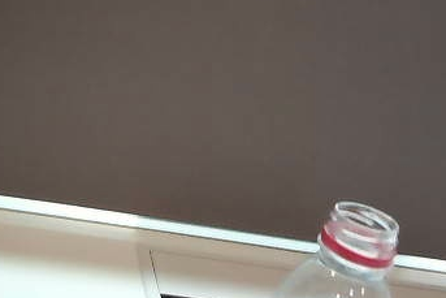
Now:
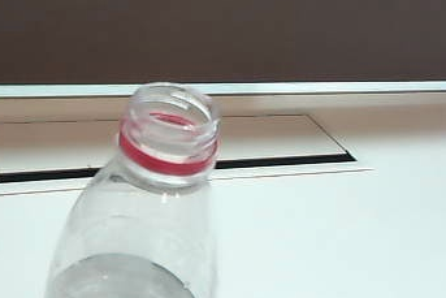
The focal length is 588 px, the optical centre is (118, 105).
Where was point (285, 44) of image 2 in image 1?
[436, 221]
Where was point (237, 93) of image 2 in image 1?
hidden
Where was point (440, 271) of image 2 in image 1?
out of view
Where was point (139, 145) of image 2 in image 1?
[336, 238]
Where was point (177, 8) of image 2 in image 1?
[331, 173]
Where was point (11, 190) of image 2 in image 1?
out of view
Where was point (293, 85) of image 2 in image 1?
[443, 263]
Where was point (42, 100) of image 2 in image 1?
[200, 239]
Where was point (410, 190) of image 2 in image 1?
out of view
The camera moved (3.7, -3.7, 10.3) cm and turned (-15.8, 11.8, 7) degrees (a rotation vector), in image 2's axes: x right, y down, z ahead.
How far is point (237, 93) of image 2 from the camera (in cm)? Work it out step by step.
Match in image 1: hidden, so can't triangulate
Depth by eye ≈ 71.1 cm
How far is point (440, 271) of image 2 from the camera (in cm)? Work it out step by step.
Match in image 1: out of view, so can't triangulate
Depth by eye ≈ 49.0 cm
